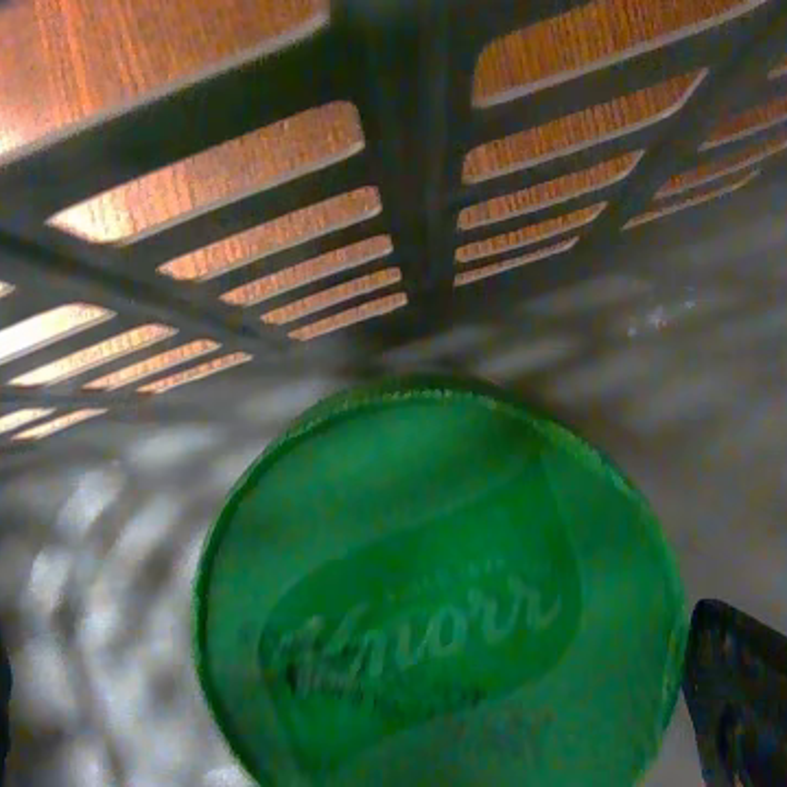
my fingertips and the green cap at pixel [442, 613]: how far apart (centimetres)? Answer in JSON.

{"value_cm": 1.4}

